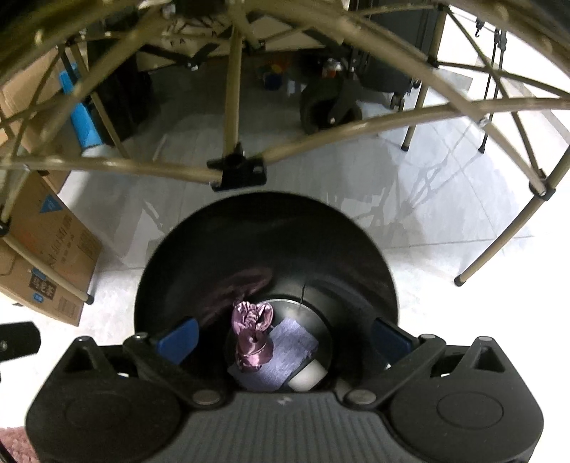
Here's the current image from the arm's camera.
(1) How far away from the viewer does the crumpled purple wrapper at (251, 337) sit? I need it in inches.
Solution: 14.7
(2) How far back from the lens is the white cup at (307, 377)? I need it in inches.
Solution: 15.0
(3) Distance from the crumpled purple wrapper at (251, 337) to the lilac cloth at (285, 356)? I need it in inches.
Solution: 2.6
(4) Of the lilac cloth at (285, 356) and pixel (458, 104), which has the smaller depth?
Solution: pixel (458, 104)
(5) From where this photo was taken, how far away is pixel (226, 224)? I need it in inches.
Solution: 10.4
